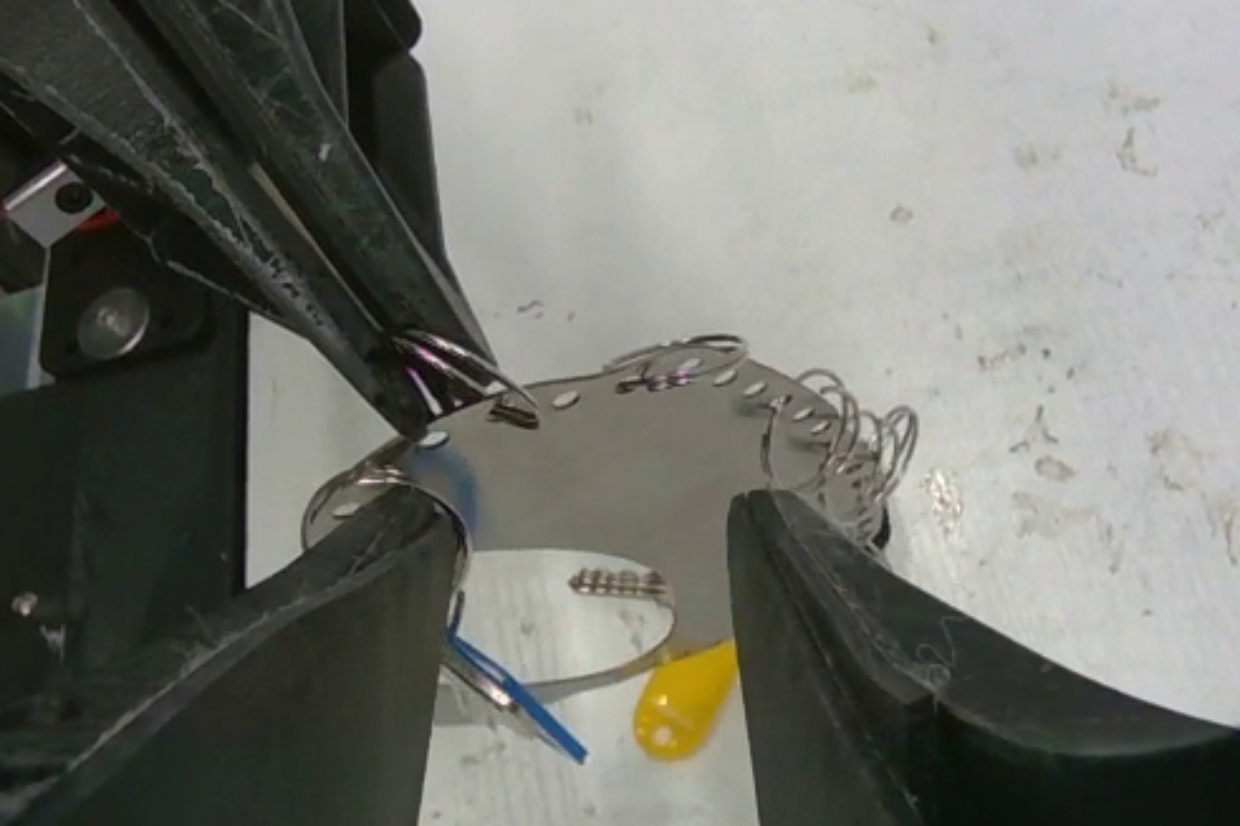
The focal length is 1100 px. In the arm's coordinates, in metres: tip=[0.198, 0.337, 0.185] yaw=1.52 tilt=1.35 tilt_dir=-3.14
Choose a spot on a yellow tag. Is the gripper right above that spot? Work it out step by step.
Yellow tag: at (685, 685)
Spot straight below the gripper: (743, 735)
Gap right in the picture ≈ -0.016 m
Gap up in the picture ≈ 0.014 m
Picture right, in the arm's axes = (cos(yaw), sin(yaw)) = (cos(1.52), sin(1.52)) = (0.051, 0.999)
Picture up, in the arm's axes = (-sin(yaw), cos(yaw)) = (-0.999, 0.051)
Move = gap right × picture right + gap up × picture up = -0.016 × (0.051, 0.999) + 0.014 × (-0.999, 0.051) = (-0.015, -0.015) m
Target = tip + move = (0.198, 0.337) + (-0.015, -0.015) = (0.183, 0.322) m
Distance to move = √((-0.015)² + (-0.015)²) = 0.021 m
Lined up (within 0.02 m)? 0.021 ≥ 0.02, so no
